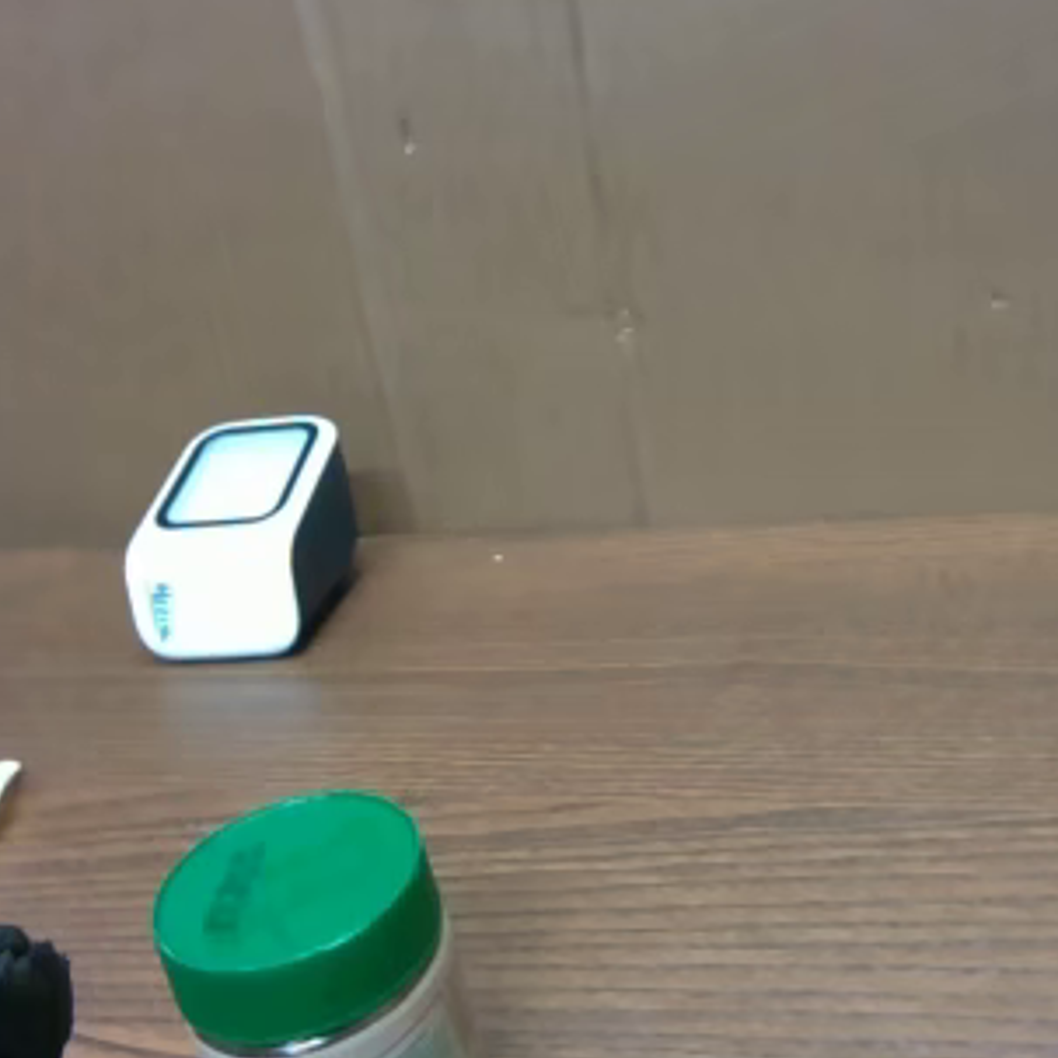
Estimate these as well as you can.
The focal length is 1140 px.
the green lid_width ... 6.1cm
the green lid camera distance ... 26.4cm
